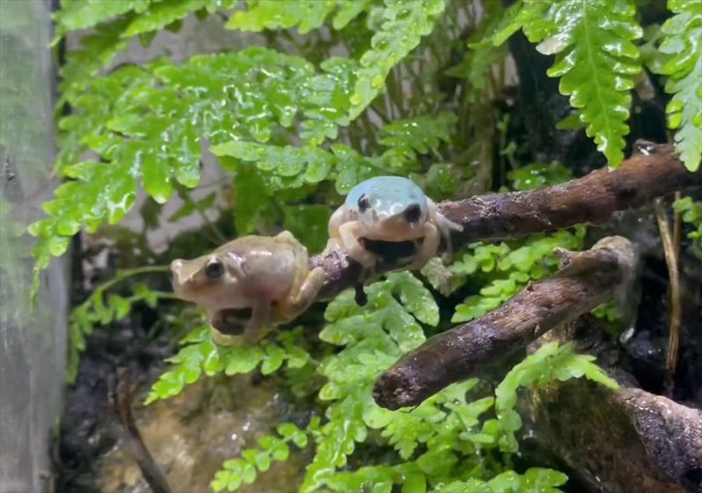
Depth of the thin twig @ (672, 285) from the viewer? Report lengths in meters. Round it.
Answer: About 0.40 meters.
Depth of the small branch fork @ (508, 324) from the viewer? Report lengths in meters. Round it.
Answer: About 0.32 meters.
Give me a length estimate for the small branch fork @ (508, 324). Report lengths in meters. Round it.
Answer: About 0.08 meters.
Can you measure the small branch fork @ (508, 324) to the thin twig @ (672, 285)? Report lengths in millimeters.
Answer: About 107 millimeters.
